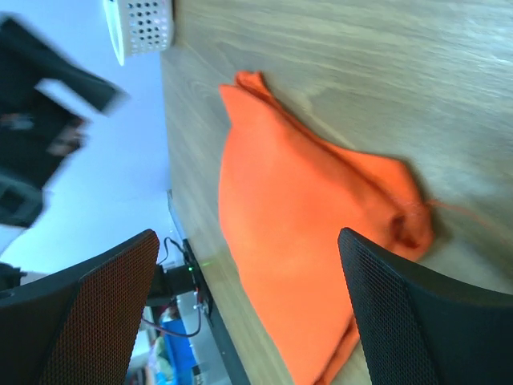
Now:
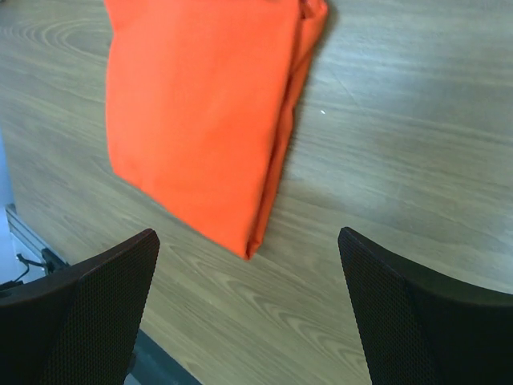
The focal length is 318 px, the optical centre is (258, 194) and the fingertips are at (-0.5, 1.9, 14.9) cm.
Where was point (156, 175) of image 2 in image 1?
[246, 274]
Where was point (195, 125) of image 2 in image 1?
[277, 263]
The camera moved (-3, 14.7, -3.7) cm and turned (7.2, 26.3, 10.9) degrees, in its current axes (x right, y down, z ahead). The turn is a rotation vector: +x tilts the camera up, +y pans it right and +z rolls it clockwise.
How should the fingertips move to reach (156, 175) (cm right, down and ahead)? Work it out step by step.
In image 1: (246, 274)
Lens distortion: small
With the camera's turn undone = (246, 274) rotated by (-7.2, -26.3, -10.9) degrees = (106, 348)
Shift in y = 348 − 175 = 173 px
Pixels from centre = 348 − 194 = 154 px
Depth = (focal length × move down − pixels from centre × move ahead) / shift = (318 × 14.7 − 154 × (-3.7)) / 173 = (4674.6 − (-569.8)) / 173 = 5244.4 / 173 = 30.3 cm
Right of the camera = (x − centre x) × depth / focal length = (156 − 258) × 30.3 / 318 = -9.7 cm
Down from the camera = (y − centre y) × depth / focal length = (175 − 194) × 30.3 / 318 = -1.8 cm
Offset = (right, down, depth) − fingertips = (-9.7, -1.8, 30.3) − (-0.5, 1.9, 14.9) = (-9.2, -3.7, 15.4) cm
Between the fingers? no
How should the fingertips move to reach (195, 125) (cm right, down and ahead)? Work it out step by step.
In image 1: (277, 263)
Lens distortion: small
With the camera's turn undone = (277, 263) rotated by (-7.2, -26.3, -10.9) degrees = (142, 323)
Shift in y = 323 − 125 = 198 px
Pixels from centre = 323 − 194 = 129 px
Depth = (focal length × move down − pixels from centre × move ahead) / shift = (318 × 14.7 − 129 × (-3.7)) / 198 = (4674.6 − (-477.3)) / 198 = 5151.9 / 198 = 26.0 cm
Right of the camera = (x − centre x) × depth / focal length = (195 − 258) × 26.0 / 318 = -5.2 cm
Down from the camera = (y − centre y) × depth / focal length = (125 − 194) × 26.0 / 318 = -5.6 cm
Offset = (right, down, depth) − fingertips = (-5.2, -5.6, 26.0) − (-0.5, 1.9, 14.9) = (-4.7, -7.5, 11.1) cm
Between the fingers? no
